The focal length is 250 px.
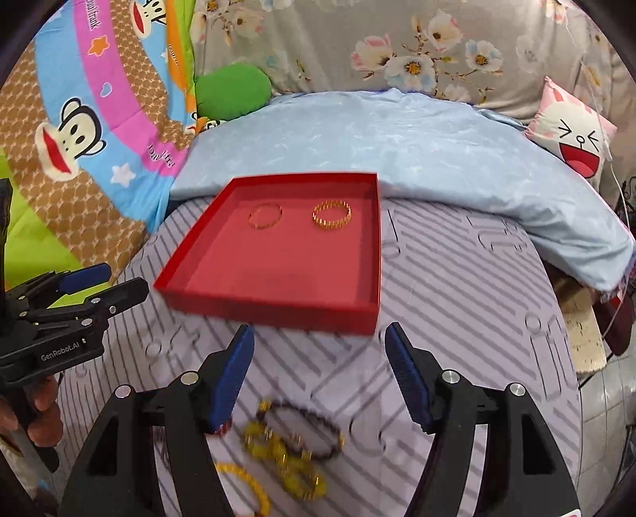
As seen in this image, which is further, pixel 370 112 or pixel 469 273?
pixel 370 112

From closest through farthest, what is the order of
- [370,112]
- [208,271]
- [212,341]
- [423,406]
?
1. [423,406]
2. [212,341]
3. [208,271]
4. [370,112]

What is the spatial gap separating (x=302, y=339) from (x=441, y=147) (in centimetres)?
48.2

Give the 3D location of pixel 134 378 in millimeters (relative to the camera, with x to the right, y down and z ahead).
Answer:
(-212, 127, 201)

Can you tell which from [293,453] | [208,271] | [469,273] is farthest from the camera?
[208,271]

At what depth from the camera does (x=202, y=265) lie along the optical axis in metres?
0.310

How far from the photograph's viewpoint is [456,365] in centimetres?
18.7

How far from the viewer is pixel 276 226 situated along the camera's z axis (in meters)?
0.349

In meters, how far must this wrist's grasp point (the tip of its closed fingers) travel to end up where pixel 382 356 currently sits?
0.104

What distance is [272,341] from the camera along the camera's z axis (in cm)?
22.8

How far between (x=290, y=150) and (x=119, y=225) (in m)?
0.392

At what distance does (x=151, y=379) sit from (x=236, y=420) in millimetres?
114

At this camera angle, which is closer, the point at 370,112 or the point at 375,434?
the point at 375,434

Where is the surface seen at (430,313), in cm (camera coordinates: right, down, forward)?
(11.1, 4.6, 22.7)

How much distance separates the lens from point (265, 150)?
479 millimetres

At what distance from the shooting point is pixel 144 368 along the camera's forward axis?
210 mm

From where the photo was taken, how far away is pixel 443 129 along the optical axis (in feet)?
1.781

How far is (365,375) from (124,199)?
1.775 feet

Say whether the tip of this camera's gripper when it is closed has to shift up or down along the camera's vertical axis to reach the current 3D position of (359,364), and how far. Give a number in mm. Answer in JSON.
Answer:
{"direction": "down", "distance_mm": 48}

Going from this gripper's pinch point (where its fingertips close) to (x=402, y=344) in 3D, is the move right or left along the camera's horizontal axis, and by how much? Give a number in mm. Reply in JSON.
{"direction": "right", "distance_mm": 33}

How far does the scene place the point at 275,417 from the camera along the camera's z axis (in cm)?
17.7

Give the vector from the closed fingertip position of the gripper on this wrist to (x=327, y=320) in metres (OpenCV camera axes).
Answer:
(0.005, 0.008, 0.077)

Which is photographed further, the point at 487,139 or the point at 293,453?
the point at 487,139

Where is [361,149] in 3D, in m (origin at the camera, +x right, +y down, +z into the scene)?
(0.081, -0.232, 0.439)

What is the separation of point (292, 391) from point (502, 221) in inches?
15.50

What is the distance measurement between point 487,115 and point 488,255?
87.3cm

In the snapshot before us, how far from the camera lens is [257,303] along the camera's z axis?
202 mm
